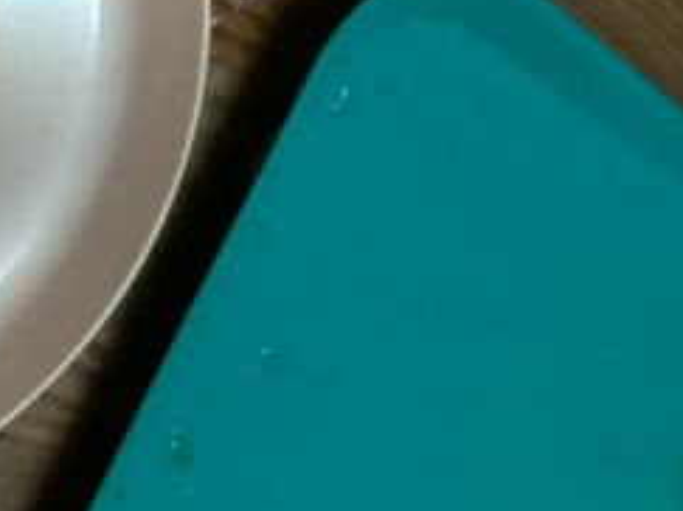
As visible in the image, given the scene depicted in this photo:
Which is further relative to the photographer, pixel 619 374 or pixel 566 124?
pixel 619 374

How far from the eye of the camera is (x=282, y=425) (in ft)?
0.845

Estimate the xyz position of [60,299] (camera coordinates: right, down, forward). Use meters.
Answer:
(-0.058, 0.009, 0.187)

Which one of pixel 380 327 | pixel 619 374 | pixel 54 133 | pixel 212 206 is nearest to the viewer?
pixel 54 133

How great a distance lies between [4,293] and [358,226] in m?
0.098

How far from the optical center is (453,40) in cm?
24.6

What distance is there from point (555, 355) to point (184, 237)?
0.152 meters

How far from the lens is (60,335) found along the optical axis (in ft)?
0.604

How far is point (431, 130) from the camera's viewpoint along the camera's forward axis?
0.828 feet

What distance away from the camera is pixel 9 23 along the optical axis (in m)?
0.177

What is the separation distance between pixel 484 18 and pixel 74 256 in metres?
0.127

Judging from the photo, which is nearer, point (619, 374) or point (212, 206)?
point (212, 206)

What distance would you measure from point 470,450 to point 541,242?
7.3 centimetres

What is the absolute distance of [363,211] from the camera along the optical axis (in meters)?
0.249

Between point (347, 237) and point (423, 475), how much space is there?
96 mm

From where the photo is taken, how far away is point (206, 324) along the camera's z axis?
23.0 cm

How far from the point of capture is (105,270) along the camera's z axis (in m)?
0.186

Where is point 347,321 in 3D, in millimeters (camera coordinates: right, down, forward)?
(1, 18, 258)

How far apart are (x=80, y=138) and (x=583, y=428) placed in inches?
8.97

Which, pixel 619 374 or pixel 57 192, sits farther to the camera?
pixel 619 374

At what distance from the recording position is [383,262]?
0.259 meters

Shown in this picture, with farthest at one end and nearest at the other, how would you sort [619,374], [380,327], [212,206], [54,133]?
1. [619,374]
2. [380,327]
3. [212,206]
4. [54,133]

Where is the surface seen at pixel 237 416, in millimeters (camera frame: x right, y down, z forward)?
(-28, 43, 247)
